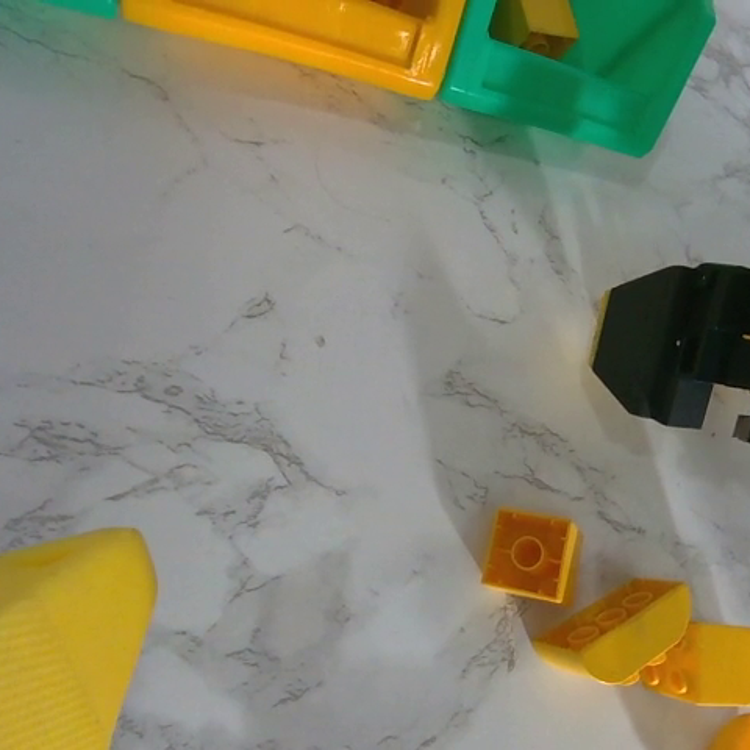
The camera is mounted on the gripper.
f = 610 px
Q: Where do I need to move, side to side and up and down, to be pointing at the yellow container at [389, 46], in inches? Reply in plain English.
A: You'd go 1.2 in to the left and 2.6 in up.
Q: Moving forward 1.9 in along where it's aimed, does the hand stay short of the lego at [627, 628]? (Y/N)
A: Y
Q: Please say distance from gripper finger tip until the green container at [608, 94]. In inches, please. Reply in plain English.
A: About 10.3 in straight-line.
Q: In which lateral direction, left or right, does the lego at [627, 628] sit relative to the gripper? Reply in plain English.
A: It's right for the lego at [627, 628].
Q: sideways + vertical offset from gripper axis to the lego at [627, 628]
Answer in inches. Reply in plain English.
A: The sideways and vertical offset from the gripper's axis to the lego at [627, 628] is 2.6 in to the right and 5.2 in down.
